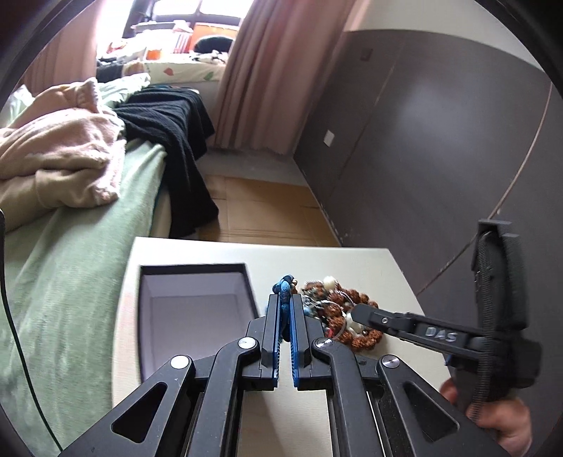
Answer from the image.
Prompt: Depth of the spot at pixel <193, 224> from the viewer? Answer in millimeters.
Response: 802

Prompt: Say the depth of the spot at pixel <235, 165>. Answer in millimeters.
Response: 1336

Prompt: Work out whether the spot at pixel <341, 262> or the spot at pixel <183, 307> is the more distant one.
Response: spot at pixel <341, 262>

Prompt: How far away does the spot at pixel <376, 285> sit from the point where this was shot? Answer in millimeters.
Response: 318

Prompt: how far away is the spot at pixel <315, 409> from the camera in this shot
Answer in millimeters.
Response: 170

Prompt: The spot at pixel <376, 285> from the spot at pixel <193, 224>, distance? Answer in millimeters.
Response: 713

